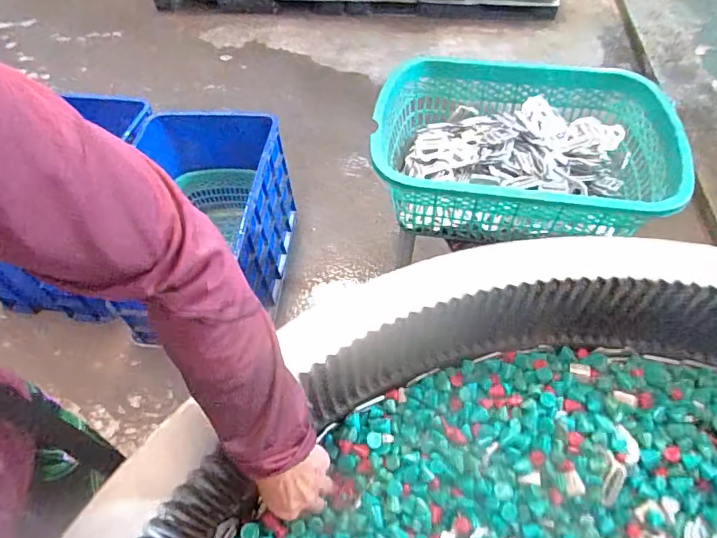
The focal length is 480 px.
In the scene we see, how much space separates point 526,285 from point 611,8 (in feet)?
7.965

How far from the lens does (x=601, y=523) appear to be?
506mm

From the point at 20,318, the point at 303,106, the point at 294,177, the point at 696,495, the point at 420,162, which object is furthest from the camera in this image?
the point at 303,106

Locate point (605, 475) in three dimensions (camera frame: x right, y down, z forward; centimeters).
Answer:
(26.4, 22.1, 51.3)

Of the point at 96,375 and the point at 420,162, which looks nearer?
the point at 420,162

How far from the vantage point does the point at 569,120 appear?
864 millimetres

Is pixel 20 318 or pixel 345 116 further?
pixel 345 116

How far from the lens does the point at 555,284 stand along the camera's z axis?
52.2 centimetres

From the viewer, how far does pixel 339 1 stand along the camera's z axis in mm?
2489

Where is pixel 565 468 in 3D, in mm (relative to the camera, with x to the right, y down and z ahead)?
(227, 219, 527)

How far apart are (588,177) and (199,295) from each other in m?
0.695

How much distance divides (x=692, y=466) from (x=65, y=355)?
151.6 cm

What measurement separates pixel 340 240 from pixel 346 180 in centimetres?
29.4

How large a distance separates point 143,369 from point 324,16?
197.7 centimetres

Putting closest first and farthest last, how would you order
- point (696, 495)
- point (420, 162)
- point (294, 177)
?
point (696, 495)
point (420, 162)
point (294, 177)

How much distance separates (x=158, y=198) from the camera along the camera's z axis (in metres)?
0.271

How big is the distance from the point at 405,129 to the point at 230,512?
0.687 metres

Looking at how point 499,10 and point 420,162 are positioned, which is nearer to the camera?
point 420,162

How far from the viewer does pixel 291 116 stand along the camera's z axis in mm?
2289

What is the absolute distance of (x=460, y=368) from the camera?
2.005 ft

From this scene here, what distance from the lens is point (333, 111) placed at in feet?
7.130

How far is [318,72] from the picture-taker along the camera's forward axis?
7.617 feet

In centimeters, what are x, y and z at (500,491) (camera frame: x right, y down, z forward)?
(15.2, 23.9, 51.4)
